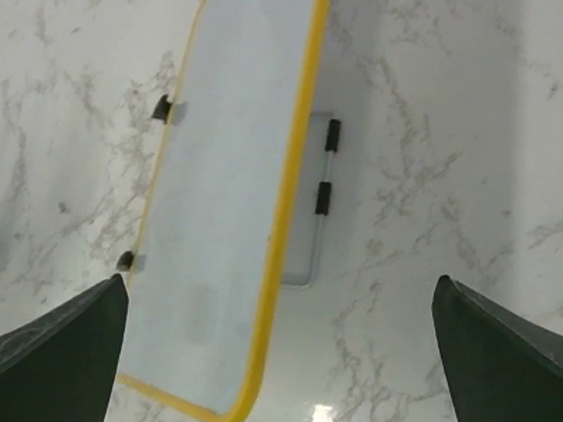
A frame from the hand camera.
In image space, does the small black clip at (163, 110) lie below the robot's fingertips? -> no
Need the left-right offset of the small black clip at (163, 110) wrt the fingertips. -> 106 millimeters left
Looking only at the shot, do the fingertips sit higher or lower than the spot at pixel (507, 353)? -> higher
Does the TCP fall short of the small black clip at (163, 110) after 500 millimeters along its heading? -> no
